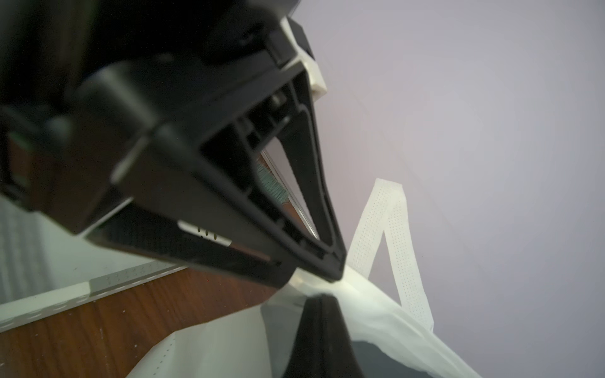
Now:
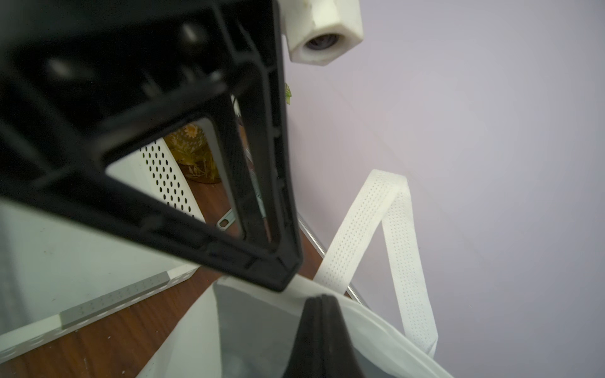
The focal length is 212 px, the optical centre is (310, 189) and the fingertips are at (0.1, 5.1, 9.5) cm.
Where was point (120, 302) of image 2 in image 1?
[137, 279]
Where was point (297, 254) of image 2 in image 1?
[342, 249]
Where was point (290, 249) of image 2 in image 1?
[338, 245]
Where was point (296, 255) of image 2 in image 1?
[341, 250]
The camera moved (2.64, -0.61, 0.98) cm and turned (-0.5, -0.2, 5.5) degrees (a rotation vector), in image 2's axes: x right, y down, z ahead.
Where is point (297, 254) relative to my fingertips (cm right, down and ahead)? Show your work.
Match in image 1: (342, 249)
Lens distortion: small
Without the rotation = (342, 249) rotated by (0.5, 0.2, -5.5) degrees = (348, 244)
Shift in x = 348 − 297 = 51 px
Pixels from centre = 348 − 310 = 38 px
Depth = (focal length × move right − pixels from centre × move ahead) ÷ shift = (212 × 2.64 − 38 × 0.98) ÷ 51 = (559.68 − 37.24) ÷ 51 = 522.44 ÷ 51 = 10.2 cm
Right of the camera ≈ -0.6 cm
Down from the camera ≈ 2.9 cm
From the fingertips = (right, down, depth) − fingertips = (-0.6, 2.9, 10.2) − (0.1, 5.1, 9.5) = (-0.7, -2.2, 0.7) cm
Is that point where the fingertips would close? no
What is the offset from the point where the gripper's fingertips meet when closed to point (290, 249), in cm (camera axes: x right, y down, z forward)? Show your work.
Match in image 1: (338, 245)
Lens distortion: small
Without the rotation = (338, 245) rotated by (0.5, 0.2, -5.5) degrees = (344, 240)
Shift in x = 344 − 290 = 54 px
Pixels from centre = 344 − 310 = 34 px
Depth = (focal length × move right − pixels from centre × move ahead) ÷ shift = (212 × 2.64 − 34 × 0.98) ÷ 54 = (559.68 − 33.32) ÷ 54 = 526.36 ÷ 54 = 9.7 cm
Right of the camera ≈ -0.9 cm
Down from the camera ≈ 2.6 cm
From the fingertips = (right, down, depth) − fingertips = (-0.9, 2.6, 9.7) − (0.1, 5.1, 9.5) = (-1.0, -2.5, 0.2) cm
Is that point where the fingertips would close? no
